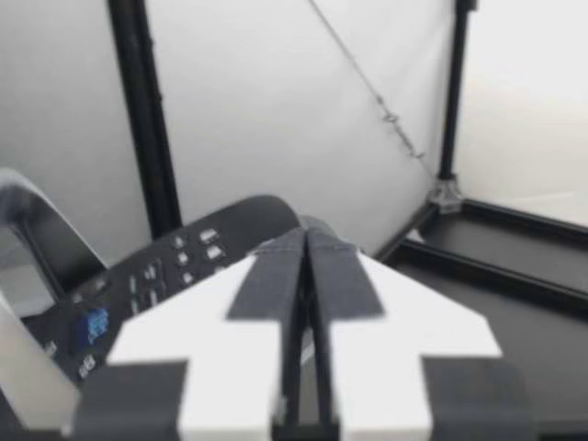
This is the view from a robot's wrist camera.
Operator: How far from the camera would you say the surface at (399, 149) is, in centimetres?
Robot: 75.5 centimetres
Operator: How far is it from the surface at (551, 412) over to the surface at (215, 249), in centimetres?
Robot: 46.2 centimetres
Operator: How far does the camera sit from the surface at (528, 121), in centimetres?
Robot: 83.8 centimetres
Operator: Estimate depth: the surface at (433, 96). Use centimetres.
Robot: 78.5 centimetres
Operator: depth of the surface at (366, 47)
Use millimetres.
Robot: 636 millimetres
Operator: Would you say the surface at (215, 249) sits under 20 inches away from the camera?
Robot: yes
